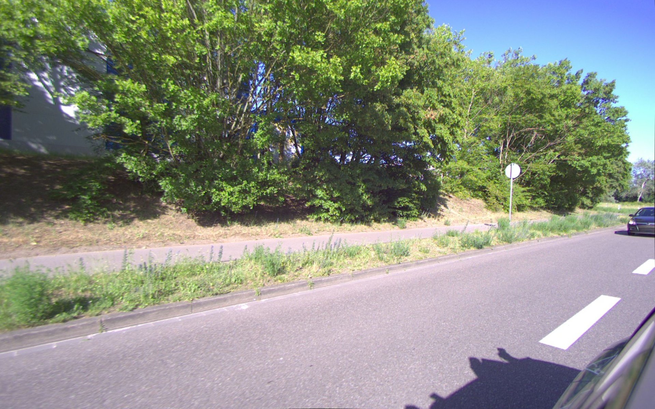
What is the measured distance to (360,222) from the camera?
1348cm

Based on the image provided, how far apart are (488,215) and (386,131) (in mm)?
13568

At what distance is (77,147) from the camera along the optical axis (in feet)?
82.1

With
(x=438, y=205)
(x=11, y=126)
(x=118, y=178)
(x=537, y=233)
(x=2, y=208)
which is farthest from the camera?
(x=11, y=126)

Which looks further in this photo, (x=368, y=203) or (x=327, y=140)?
(x=368, y=203)

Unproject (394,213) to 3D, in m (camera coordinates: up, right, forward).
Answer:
(-0.61, 3.47, 16.44)

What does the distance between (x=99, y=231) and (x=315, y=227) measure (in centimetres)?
640

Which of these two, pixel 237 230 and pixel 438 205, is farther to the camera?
pixel 438 205

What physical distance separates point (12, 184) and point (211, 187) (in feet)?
17.1

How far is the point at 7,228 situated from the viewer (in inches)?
302

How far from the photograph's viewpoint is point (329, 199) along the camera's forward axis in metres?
12.9

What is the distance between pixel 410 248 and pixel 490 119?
24.1 meters

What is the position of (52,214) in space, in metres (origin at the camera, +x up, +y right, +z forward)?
(-0.35, -6.88, 8.60)

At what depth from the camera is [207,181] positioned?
36.2ft

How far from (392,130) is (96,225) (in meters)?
9.94

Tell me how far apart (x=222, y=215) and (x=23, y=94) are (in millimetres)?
5748

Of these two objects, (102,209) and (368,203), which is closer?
(102,209)

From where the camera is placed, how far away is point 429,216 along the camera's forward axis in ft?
57.1

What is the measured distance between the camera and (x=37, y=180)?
9.61 meters

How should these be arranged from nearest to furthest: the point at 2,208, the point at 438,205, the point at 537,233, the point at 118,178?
the point at 2,208
the point at 118,178
the point at 537,233
the point at 438,205

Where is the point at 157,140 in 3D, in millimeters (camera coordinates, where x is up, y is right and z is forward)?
(1907, -5510, 11250)

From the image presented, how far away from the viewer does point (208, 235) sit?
30.7 feet

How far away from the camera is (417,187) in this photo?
1882cm
